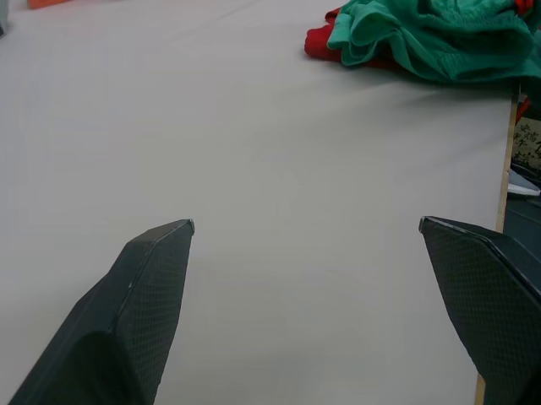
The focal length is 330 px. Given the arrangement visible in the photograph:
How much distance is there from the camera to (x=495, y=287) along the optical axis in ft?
0.220

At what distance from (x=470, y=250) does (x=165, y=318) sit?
71 millimetres

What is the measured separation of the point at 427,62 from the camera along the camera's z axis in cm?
32.9

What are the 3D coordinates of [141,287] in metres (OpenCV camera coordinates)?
(-0.025, 0.017, 0.065)

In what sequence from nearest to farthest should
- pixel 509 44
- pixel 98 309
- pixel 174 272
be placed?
pixel 98 309 < pixel 174 272 < pixel 509 44

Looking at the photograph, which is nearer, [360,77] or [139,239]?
[139,239]

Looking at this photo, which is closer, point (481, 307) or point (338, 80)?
point (481, 307)

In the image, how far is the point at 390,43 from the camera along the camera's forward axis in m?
0.342

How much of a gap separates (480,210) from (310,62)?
250 millimetres

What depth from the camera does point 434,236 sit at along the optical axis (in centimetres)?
9.3

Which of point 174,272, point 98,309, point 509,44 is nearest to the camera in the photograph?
point 98,309

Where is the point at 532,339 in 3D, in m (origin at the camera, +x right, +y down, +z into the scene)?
(0.047, 0.025, 0.058)

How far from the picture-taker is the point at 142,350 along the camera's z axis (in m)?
0.064

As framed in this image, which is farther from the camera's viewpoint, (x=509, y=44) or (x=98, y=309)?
(x=509, y=44)

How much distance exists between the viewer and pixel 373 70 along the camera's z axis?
36.7 cm

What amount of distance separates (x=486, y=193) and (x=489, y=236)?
19.4cm

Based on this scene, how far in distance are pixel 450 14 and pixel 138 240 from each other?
372 millimetres

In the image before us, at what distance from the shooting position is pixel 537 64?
0.325 metres

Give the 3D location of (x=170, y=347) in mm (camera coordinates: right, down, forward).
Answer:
(-23, 35, 79)

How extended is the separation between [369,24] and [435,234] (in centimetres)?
30.5

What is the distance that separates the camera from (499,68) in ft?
1.061

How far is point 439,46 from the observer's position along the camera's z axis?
0.327 m

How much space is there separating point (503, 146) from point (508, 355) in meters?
0.272
